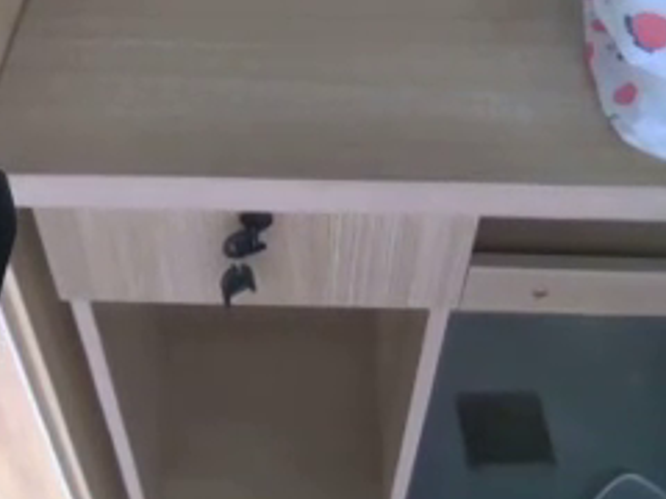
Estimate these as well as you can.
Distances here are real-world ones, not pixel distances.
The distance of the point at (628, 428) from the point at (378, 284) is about 682 millimetres.
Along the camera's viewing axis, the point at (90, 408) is 819 millimetres out.
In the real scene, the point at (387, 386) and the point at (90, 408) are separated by 307 millimetres, point to point.
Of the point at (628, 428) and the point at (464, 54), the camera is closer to the point at (464, 54).
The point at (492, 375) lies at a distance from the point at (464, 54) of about 676 millimetres.
